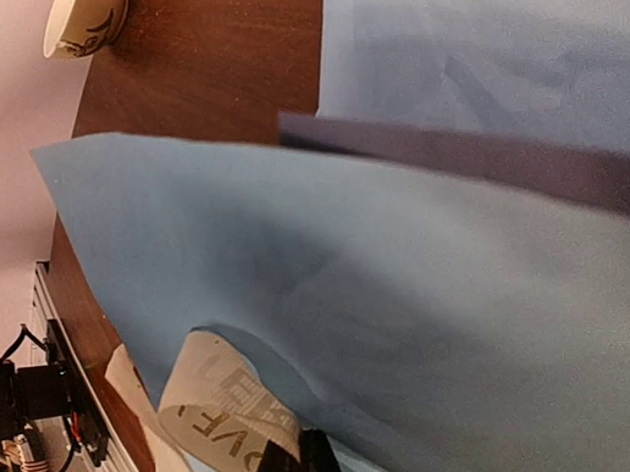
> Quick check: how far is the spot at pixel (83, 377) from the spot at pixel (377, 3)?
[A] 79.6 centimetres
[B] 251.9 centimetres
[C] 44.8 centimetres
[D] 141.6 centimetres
C
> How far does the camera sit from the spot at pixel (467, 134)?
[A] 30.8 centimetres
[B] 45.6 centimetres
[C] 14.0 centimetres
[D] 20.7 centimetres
C
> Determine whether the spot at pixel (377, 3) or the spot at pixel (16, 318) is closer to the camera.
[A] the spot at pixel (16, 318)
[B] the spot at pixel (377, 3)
B
